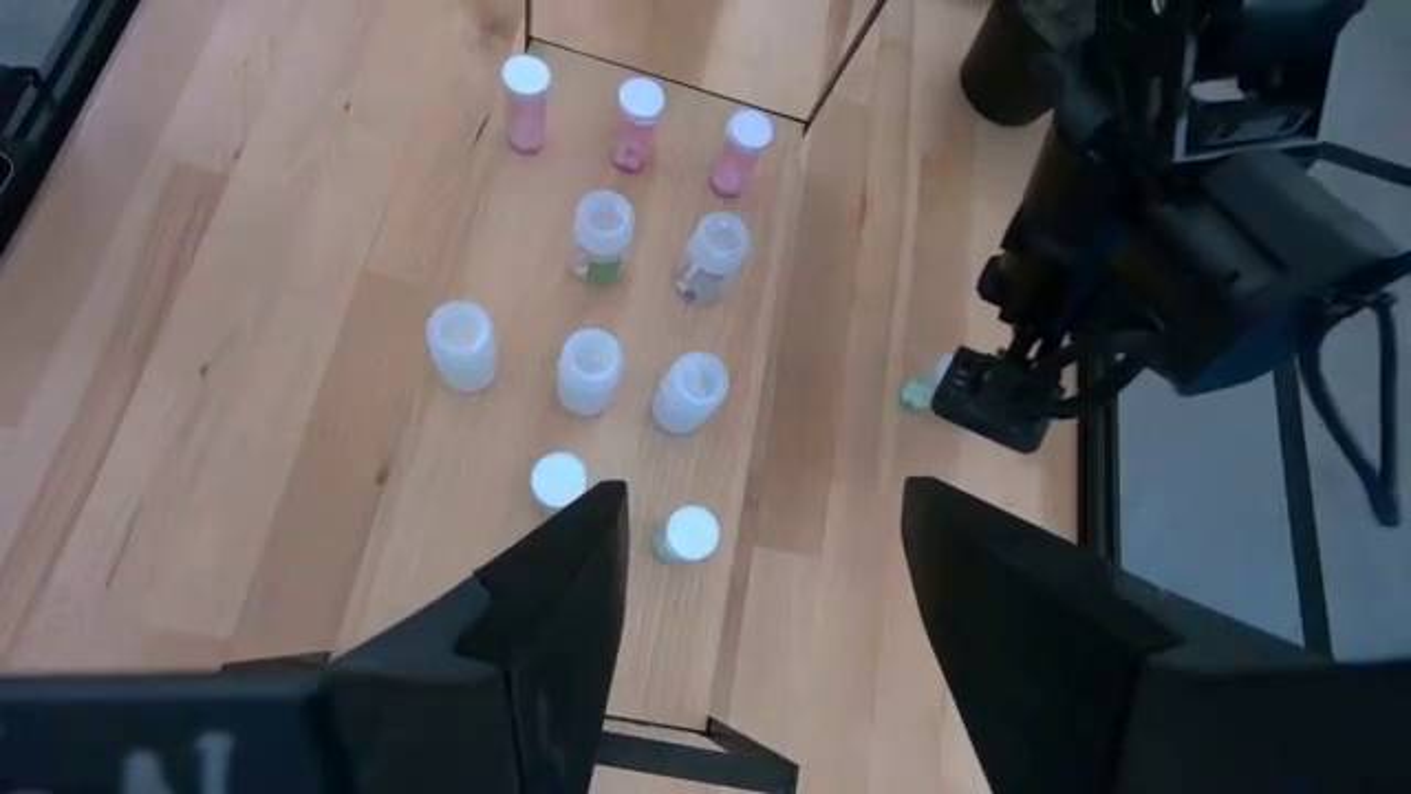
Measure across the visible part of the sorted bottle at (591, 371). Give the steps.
Real size ≈ 3.3 cm
Edges: (558, 371), (622, 371)
Apparent size = 622 − 558 = 64 px
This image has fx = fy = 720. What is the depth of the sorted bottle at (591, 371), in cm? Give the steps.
Depth = focal length × real size / apparent size = 720 × 3.3 / 64 = 37.1 cm
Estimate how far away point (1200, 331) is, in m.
0.257
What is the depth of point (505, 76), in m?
0.401
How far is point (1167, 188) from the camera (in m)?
0.264
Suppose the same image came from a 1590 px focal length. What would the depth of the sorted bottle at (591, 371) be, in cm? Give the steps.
Depth = focal length × real size / apparent size = 1590 × 3.3 / 64 = 82.0 cm
